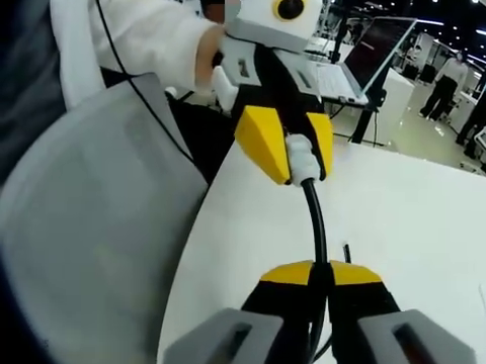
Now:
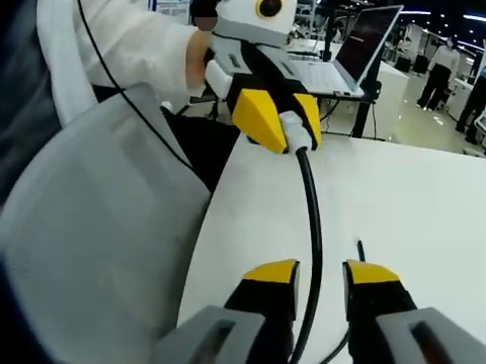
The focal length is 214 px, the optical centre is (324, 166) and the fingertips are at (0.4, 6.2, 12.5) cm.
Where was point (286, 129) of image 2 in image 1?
[291, 157]
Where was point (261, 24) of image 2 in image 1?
[279, 27]
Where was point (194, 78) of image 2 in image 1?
[203, 77]
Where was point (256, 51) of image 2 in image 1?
[272, 56]
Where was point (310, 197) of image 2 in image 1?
[315, 217]
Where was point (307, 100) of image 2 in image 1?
[320, 122]
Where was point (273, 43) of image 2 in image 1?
[291, 48]
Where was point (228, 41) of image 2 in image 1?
[240, 44]
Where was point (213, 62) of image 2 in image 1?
[219, 68]
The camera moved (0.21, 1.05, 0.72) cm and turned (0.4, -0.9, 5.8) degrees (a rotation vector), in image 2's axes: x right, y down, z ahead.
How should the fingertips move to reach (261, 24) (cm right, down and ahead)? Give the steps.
Match in image 1: (279, 27)
Lens distortion: too large to triangulate
Estimated depth ≈ 16.3 cm
Right of the camera ≈ -5.9 cm
Down from the camera ≈ -13.5 cm
Offset = (right, down, depth) - fingertips = (-5.9, -13.5, 16.3) - (0.4, 6.2, 12.5) = (-6.3, -19.7, 3.8) cm
Between the fingers? no
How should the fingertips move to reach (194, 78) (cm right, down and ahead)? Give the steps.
Match in image 1: (203, 77)
Lens distortion: too large to triangulate
Estimated depth ≈ 19.8 cm
Right of the camera ≈ -14.9 cm
Down from the camera ≈ -10.2 cm
Offset = (right, down, depth) - fingertips = (-14.9, -10.2, 19.8) - (0.4, 6.2, 12.5) = (-15.3, -16.4, 7.3) cm
Between the fingers? no
